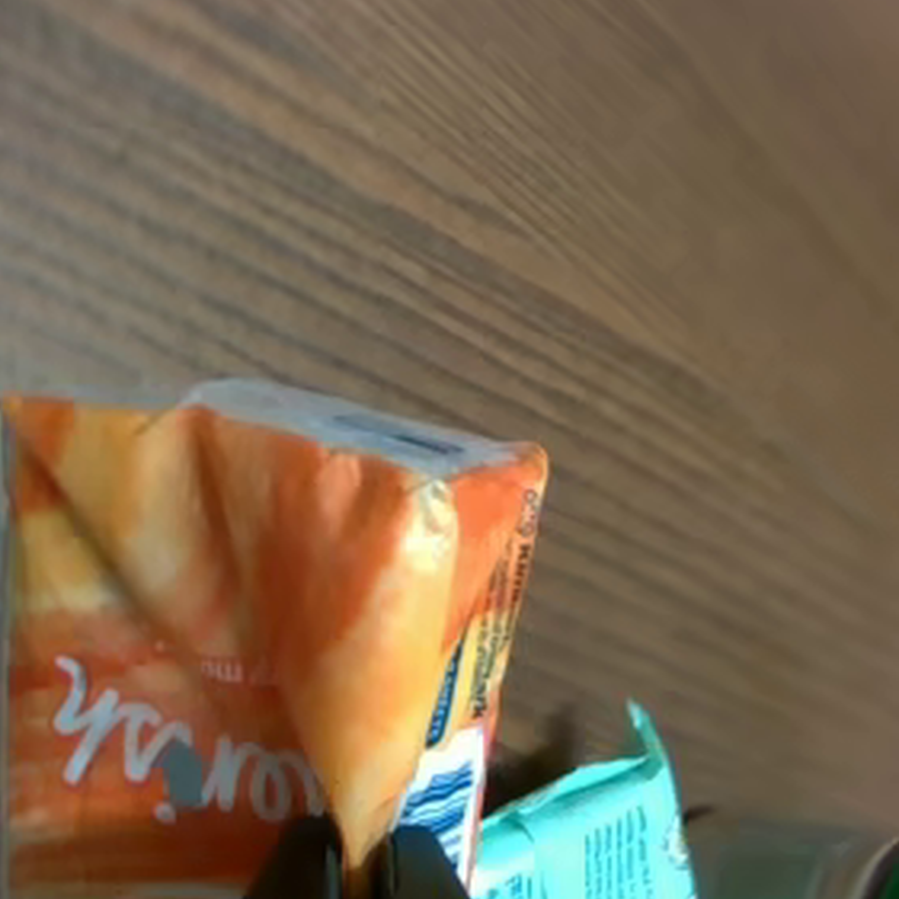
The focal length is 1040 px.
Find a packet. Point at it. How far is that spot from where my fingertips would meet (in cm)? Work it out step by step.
Where the fingertips would meet: pixel (369, 876), depth: about 9.5 cm
Packet: pixel (270, 545), depth: about 9.0 cm
Forward = object depth - fingertip depth = 9.0 - 9.5 = -0.5 cm
Right of the fingertips: about -0.9 cm
Down from the fingertips: about -3.1 cm
Total distance = sqrt(forward^2 + right^2 + down^2) = sqrt((-0.5)^2 + (-0.9)^2 + (-3.1)^2) = 3.3 cm
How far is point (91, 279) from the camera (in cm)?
19.8
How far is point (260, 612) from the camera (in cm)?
9.1
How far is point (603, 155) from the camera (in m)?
0.297
